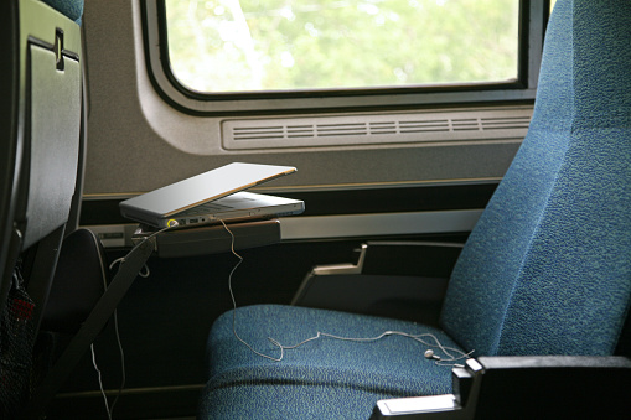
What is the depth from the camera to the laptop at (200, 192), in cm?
135.8
